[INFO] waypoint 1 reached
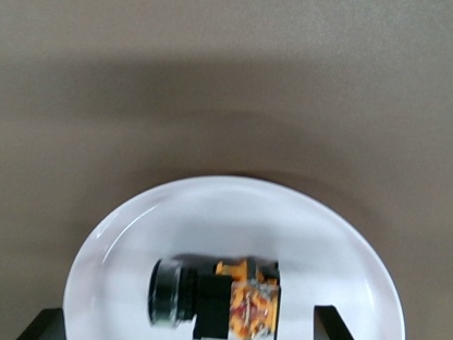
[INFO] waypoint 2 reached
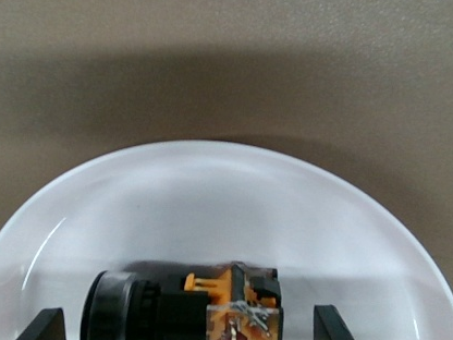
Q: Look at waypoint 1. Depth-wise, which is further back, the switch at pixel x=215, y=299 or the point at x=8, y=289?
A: the point at x=8, y=289
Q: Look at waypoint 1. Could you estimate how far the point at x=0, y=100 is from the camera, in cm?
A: about 23.1 centimetres
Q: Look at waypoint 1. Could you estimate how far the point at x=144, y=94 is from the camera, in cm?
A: about 22.3 centimetres
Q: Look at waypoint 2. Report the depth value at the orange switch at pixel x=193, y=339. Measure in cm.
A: about 14.6 centimetres
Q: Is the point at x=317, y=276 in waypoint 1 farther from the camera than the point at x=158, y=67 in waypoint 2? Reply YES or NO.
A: YES
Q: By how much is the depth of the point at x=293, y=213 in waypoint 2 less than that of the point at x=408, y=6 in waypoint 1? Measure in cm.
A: 4.4 centimetres
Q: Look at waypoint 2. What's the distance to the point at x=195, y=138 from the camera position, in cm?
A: about 15.7 centimetres
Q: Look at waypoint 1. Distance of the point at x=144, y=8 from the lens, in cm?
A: about 21.1 centimetres
